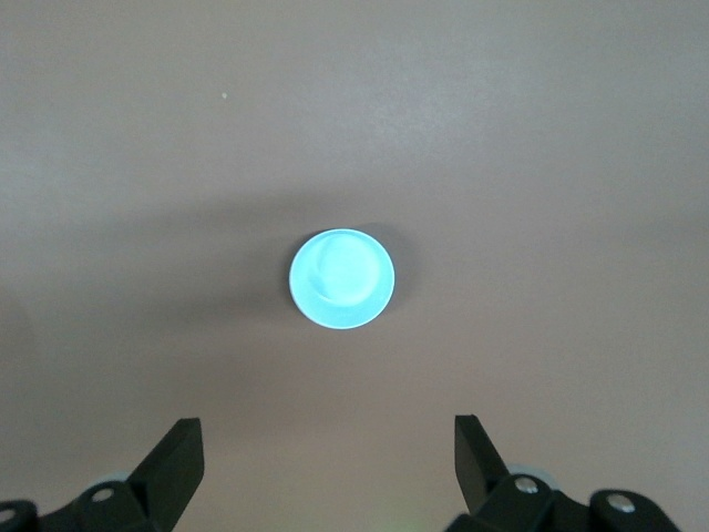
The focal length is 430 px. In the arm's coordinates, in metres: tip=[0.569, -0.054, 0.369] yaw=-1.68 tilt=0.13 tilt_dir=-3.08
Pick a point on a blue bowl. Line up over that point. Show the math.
Blue bowl: pixel (340, 282)
Going straight down, the gripper lands at: (338, 243)
Offset right in the image ≈ 0.001 m
Offset up in the image ≈ -0.049 m
Image right, in the arm's axes = (cos(yaw), sin(yaw)) = (cos(-1.68), sin(-1.68)) = (-0.109, -0.994)
Image up, in the arm's axes = (-sin(yaw), cos(yaw)) = (0.994, -0.109)
Move = offset right × image right + offset up × image up = 0.001 × (-0.109, -0.994) + (-0.049) × (0.994, -0.109) = (-0.049, 0.004) m
Target = tip + move = (0.569, -0.054) + (-0.049, 0.004) = (0.520, -0.050) m
Distance to move = √((-0.049)² + 0.004²) = 0.049 m
Lined up to begin with (within 0.02 m)? 0.049 ≥ 0.02, so no
